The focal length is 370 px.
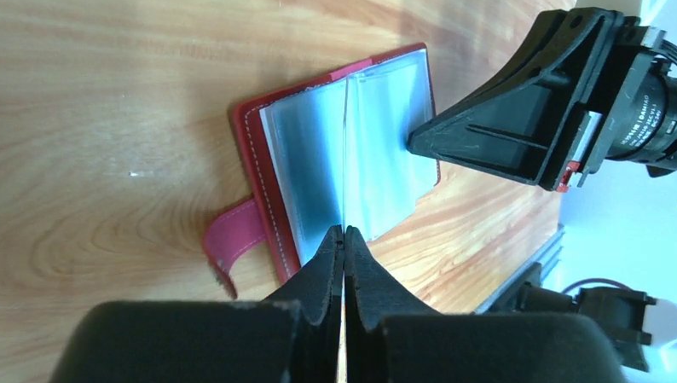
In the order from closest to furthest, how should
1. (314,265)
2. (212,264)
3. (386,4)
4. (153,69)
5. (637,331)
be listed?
(314,265), (153,69), (212,264), (386,4), (637,331)

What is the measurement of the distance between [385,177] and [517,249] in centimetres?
35.9

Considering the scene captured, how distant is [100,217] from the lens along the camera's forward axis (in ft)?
0.40

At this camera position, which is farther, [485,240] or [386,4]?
[485,240]

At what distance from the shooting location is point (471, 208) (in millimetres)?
358

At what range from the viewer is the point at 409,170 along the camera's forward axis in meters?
0.24

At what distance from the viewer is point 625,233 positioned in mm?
663

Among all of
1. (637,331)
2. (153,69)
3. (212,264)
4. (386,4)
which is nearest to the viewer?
(153,69)

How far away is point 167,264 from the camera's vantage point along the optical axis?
0.461ft

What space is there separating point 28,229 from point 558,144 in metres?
0.24

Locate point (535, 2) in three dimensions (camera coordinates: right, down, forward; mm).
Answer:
(229, -220, 417)

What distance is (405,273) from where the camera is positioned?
277 millimetres

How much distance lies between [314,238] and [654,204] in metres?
0.72

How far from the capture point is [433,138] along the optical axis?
8.76 inches

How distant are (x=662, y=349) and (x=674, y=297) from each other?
372 mm

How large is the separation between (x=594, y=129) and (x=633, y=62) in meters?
0.04

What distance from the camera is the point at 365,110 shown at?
0.20 m

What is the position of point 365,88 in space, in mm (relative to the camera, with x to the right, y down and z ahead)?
(15, -57, 202)

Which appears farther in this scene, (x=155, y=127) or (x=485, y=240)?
(x=485, y=240)

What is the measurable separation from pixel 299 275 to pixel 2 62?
0.10m

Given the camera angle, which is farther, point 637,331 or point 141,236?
point 637,331

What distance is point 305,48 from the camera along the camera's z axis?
6.91 inches

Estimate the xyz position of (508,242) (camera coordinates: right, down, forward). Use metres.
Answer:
(0.217, 0.065, 0.465)
